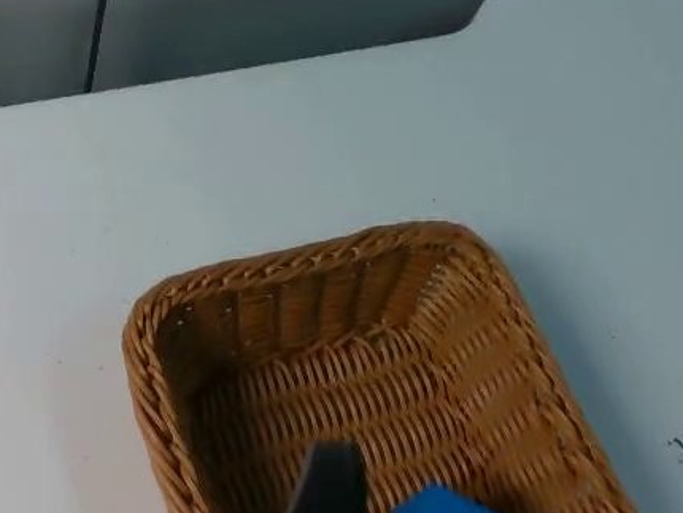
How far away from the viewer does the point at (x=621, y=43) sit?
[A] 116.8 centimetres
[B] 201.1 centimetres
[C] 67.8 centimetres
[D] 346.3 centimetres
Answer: C
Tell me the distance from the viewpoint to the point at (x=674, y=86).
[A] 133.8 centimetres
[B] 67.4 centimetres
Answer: B
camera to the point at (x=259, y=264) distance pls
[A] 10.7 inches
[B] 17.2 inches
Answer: B
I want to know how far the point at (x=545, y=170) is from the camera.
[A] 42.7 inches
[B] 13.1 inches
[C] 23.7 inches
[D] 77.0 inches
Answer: C
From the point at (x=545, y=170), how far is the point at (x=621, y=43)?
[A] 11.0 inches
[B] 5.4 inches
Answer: B
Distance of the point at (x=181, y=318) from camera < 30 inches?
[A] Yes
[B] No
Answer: A
